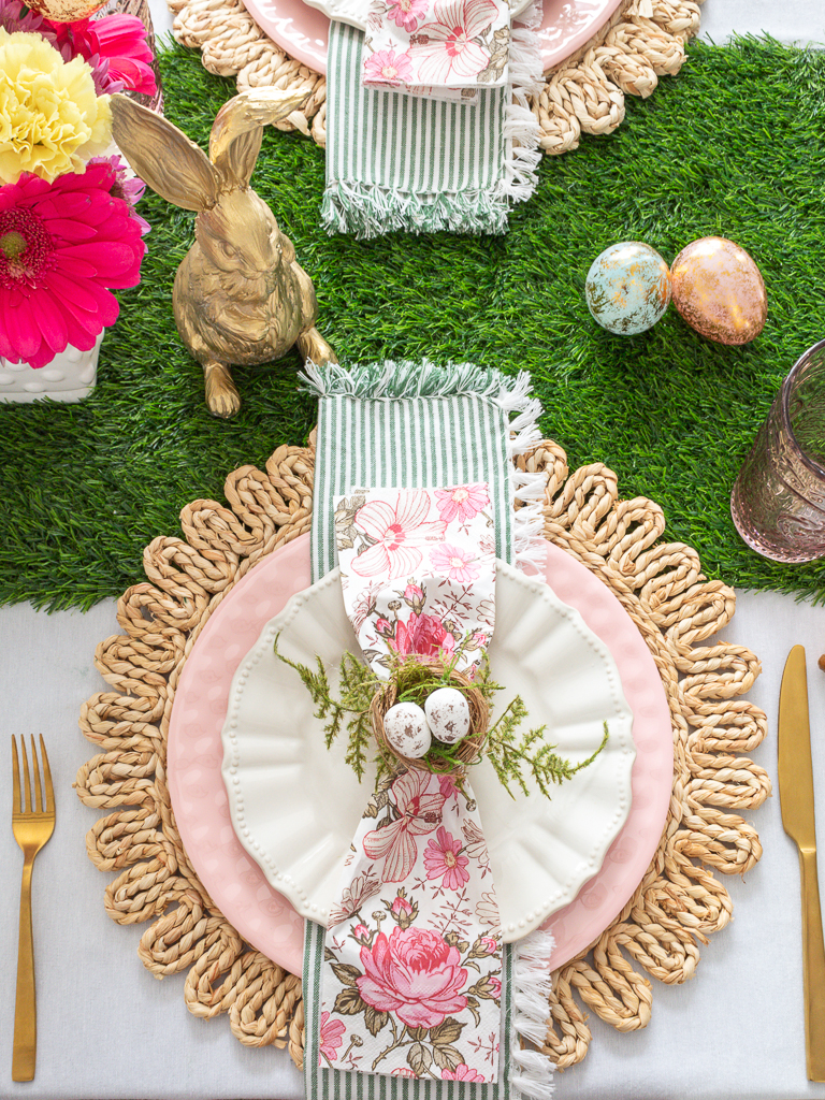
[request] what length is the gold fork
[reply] About 194 millimeters.
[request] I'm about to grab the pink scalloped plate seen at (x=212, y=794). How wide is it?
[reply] Probably around 277 millimeters.
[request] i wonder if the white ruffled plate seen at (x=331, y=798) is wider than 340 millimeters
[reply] No
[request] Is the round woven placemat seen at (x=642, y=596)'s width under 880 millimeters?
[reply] Yes
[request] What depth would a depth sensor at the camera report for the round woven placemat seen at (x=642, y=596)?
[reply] Somewhere near 721 millimeters.
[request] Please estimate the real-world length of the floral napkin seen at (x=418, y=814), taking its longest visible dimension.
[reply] Approximately 313 millimeters.
